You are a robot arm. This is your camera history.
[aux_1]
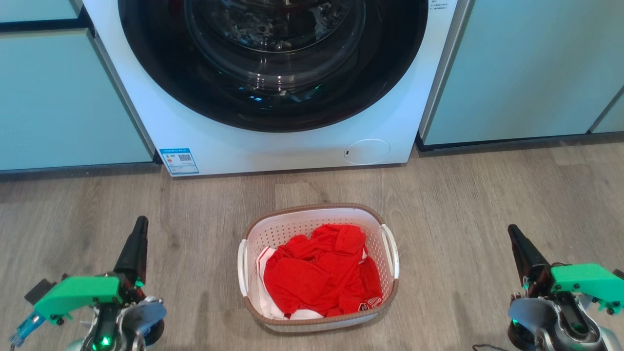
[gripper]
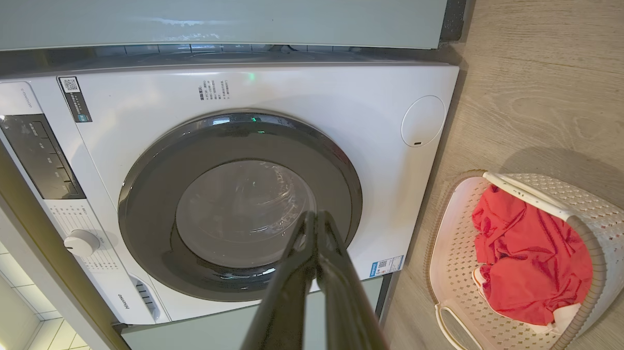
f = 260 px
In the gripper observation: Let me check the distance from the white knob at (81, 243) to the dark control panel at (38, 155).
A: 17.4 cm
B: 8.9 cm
A
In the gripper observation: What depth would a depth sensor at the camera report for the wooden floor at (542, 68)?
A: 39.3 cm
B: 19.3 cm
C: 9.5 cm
A
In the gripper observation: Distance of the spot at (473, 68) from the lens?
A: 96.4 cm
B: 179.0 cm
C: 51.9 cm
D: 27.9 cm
C
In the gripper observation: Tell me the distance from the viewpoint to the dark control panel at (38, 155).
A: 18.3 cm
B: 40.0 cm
B
